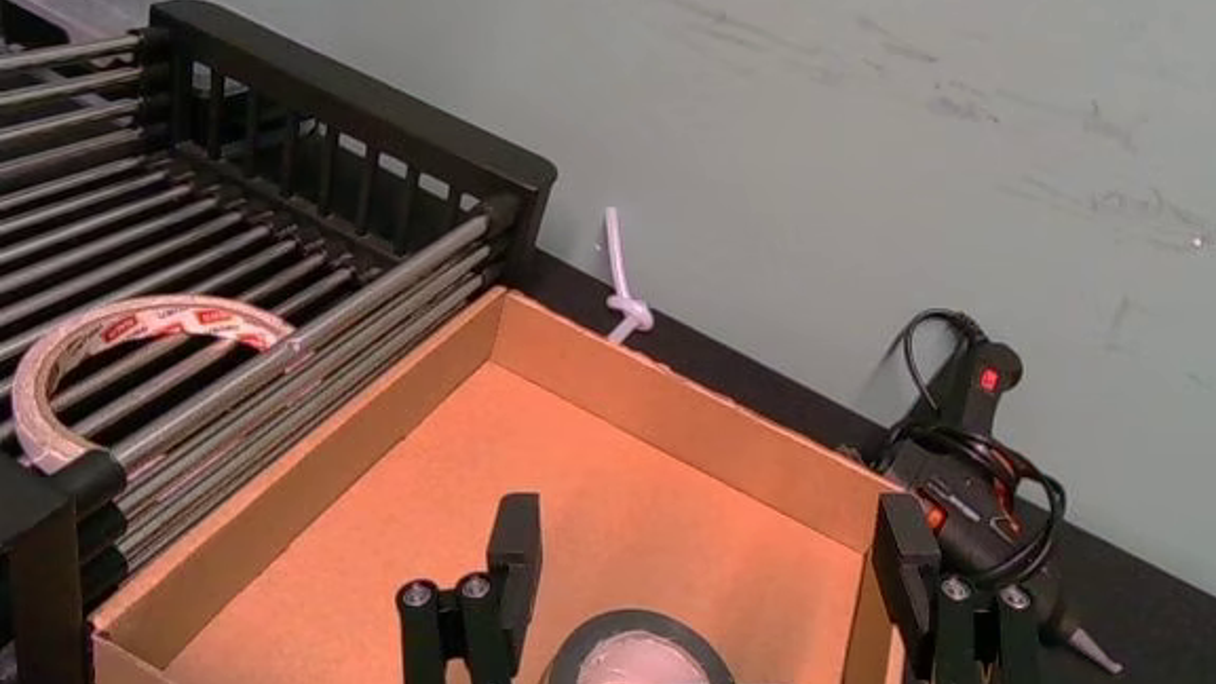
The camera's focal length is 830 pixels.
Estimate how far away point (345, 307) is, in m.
0.266
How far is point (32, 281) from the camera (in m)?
0.323
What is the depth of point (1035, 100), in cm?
36.5
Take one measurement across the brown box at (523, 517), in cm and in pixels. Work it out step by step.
Real size ≈ 25.1 cm
Opposite edges: (159, 558), (877, 478)
Size in the image = √((877 − 159)² + (558 − 478)²) = 722 px
